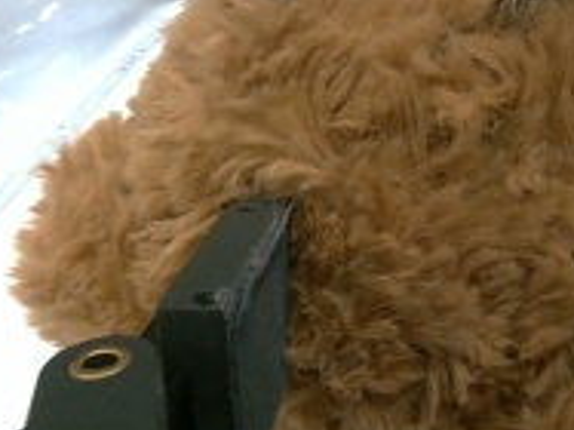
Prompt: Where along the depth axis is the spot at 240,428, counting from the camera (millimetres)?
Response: About 74 millimetres.

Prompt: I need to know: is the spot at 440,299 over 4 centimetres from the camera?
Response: Yes.

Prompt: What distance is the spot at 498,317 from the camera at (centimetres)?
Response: About 8.6 centimetres.

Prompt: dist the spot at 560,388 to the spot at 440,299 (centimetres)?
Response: About 2.1 centimetres.

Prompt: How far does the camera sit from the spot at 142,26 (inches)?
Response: About 11.2 inches.

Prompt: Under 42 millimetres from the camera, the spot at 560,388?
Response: No.

